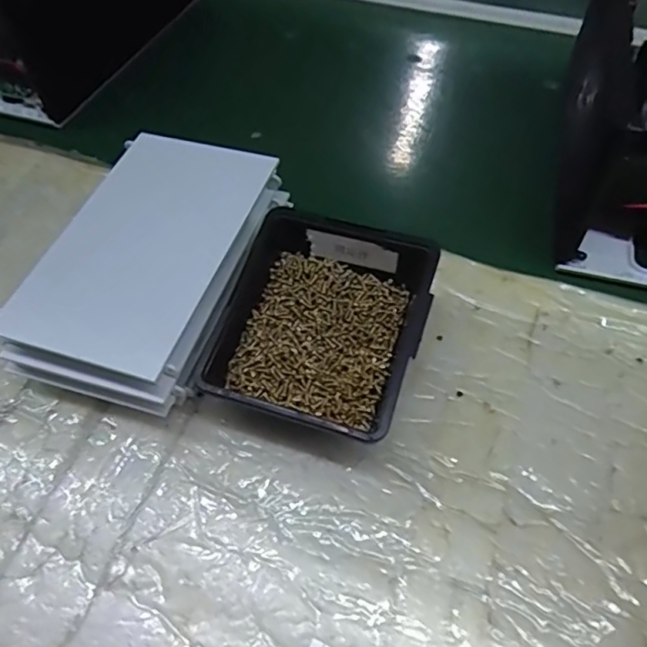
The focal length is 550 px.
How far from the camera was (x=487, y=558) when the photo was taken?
315 millimetres

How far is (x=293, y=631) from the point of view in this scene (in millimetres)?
297

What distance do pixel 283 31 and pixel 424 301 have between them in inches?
27.15

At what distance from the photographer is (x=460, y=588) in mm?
306

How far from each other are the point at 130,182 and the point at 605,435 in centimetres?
38.6

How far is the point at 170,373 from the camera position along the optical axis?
33.9cm

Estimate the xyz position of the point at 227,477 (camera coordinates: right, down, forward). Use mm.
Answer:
(-60, 96, 346)

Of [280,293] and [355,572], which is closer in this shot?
[355,572]

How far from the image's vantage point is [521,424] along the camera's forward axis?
1.179 feet

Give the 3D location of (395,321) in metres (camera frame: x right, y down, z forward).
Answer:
(0.048, -0.001, 0.368)

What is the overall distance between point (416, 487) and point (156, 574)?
0.16 meters

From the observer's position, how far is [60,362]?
351mm

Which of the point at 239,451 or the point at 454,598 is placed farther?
the point at 239,451

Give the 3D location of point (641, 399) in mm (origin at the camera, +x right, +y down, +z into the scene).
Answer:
(209, 50, 365)

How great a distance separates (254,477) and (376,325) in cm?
12.5

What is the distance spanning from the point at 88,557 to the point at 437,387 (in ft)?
0.78

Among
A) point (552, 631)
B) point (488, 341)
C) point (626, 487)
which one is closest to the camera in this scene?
point (552, 631)

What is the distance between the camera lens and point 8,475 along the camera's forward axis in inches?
13.79

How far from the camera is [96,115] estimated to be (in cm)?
64.1

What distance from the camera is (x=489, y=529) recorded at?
324 mm

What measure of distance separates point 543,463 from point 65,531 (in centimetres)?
29.3

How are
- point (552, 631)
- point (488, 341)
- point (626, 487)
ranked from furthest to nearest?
point (488, 341) > point (626, 487) > point (552, 631)

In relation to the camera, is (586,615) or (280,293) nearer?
(586,615)
